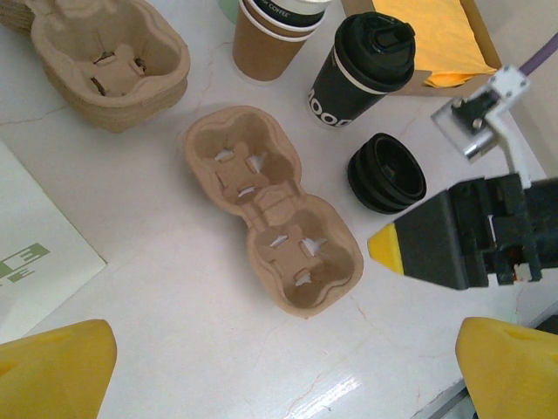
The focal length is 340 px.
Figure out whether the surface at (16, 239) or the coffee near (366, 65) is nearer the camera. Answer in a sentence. The nearer to the camera, of the coffee near (366, 65) and the surface at (16, 239), is the surface at (16, 239).
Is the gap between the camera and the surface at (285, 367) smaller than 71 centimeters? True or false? true
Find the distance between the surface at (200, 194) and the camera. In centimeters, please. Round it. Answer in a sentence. From the lens, the surface at (200, 194) is about 35 centimeters away.
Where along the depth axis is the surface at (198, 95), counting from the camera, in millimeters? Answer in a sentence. The surface at (198, 95) is at a depth of 382 millimeters.
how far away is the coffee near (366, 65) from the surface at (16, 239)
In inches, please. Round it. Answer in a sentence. The 3D distance between the surface at (16, 239) and the coffee near (366, 65) comes to 12 inches.
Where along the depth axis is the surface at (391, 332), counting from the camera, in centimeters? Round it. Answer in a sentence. The surface at (391, 332) appears at a camera distance of 37 centimeters.
